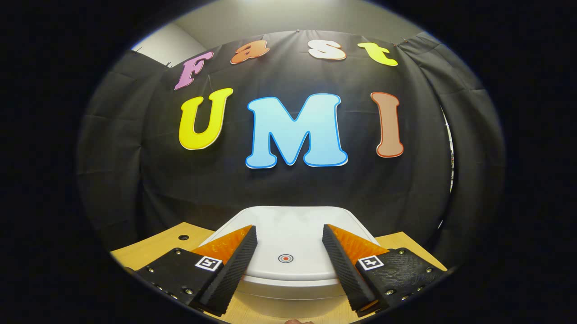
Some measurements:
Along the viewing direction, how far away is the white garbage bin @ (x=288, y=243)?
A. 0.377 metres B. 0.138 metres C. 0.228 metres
B

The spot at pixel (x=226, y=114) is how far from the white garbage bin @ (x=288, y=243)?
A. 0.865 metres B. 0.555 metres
B

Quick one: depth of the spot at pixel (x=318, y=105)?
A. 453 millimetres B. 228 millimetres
A

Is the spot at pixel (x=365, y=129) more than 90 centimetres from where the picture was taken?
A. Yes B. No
B

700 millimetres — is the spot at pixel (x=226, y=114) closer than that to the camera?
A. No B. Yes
B

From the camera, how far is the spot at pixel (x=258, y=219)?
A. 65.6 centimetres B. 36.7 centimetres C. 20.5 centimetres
C

